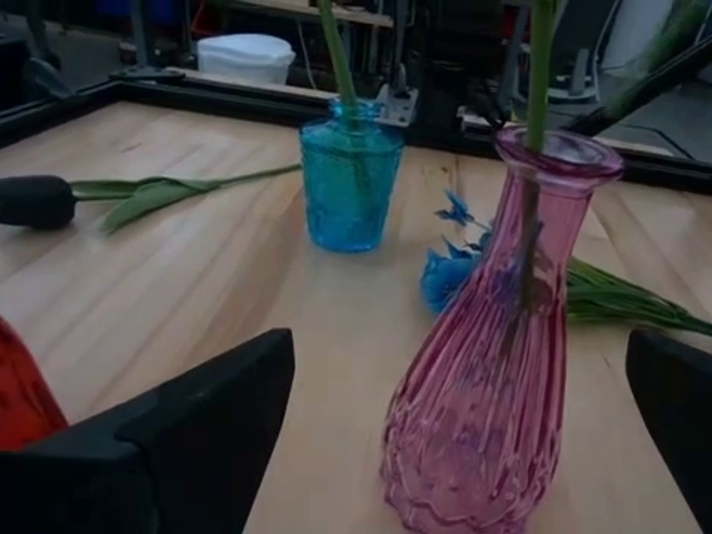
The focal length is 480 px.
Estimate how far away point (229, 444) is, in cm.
7.7
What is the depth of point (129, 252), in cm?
30.3
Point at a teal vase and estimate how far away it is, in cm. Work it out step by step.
Location: (350, 177)
Edges: (351, 92), (351, 251)
Apparent span = 251 − 92 = 159 px
True span ≈ 10.6 cm
Depth = focal length × true span ÷ apparent span = 480 × 10.6 ÷ 159 = 32.0 cm
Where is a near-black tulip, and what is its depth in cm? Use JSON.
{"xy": [31, 200], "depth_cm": 29.4}
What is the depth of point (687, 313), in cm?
32.3
